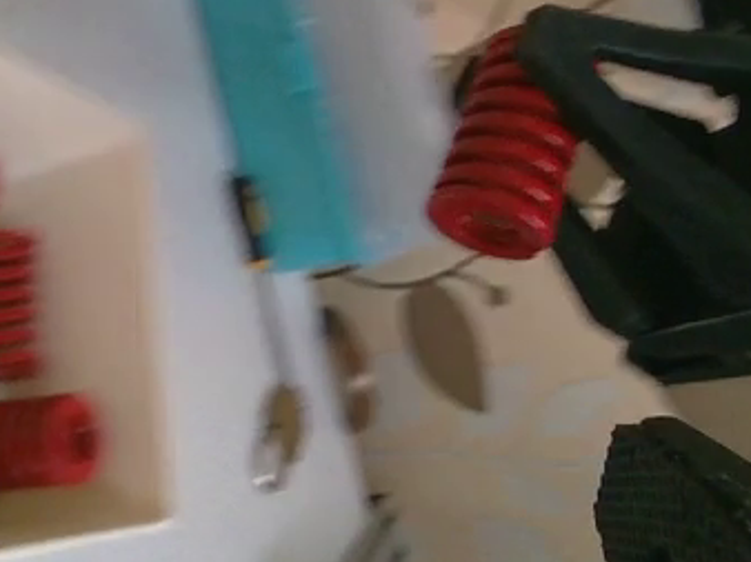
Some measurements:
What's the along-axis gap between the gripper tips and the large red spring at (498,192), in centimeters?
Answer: Approx. 8.1 centimeters.
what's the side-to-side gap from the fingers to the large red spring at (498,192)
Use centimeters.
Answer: Right by 4.3 centimeters.
